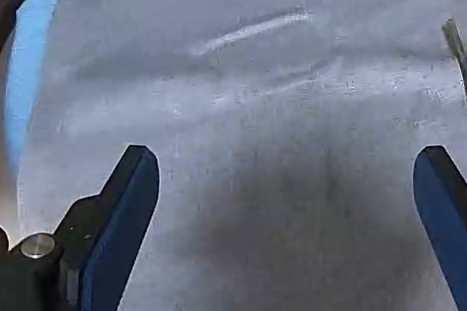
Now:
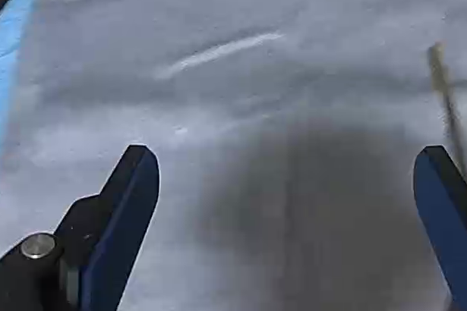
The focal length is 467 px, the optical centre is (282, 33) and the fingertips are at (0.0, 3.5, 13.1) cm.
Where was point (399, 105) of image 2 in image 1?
[420, 72]
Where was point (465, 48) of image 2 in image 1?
out of view
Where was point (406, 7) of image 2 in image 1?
out of view
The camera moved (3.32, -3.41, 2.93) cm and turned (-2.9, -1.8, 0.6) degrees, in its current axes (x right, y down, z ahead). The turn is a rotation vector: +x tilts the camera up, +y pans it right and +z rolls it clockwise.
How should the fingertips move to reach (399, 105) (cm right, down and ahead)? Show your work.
Match in image 1: (420, 72)
Lens distortion: small
Without the rotation = (420, 72) rotated by (2.9, 1.8, -0.6) degrees = (436, 47)
Parallax in y = 47 - 105 = -58 px
Pixels from centre = 47 - 33 = 14 px
Depth = (focal length * move down - pixels from centre * move ahead) / parallax = (467 * (-3.41) - 14 * 2.93) / (-58) = (-1592.47 - 41.02) / (-58) = -1633.49 / (-58) = 28.2 cm
Right of the camera ~ 7.2 cm
Down from the camera ~ 4.5 cm
From the fingertips = (right, down, depth) - fingertips = (7.2, 4.5, 28.2) - (0.0, 3.5, 13.1) = (7.2, 1.0, 15.1) cm
Between the fingers? no
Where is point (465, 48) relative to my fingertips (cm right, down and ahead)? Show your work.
Match in image 1: out of view, so can't triangulate
Depth by eye ~ 28.9 cm
Right of the camera ~ 11.9 cm
Down from the camera ~ 0.9 cm
From the fingertips = (right, down, depth) - fingertips = (11.9, 0.9, 28.9) - (0.0, 3.5, 13.1) = (11.9, -2.6, 15.8) cm
Between the fingers? no
